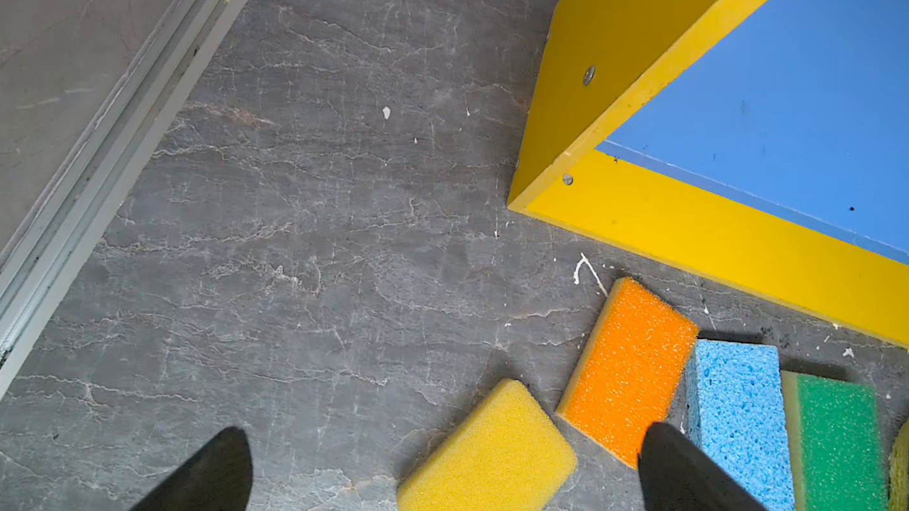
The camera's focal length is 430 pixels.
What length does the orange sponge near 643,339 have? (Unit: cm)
11.3 cm
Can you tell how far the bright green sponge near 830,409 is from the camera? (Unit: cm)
34.3 cm
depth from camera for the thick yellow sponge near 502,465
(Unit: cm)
29.2 cm
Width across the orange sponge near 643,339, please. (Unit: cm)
7.5 cm
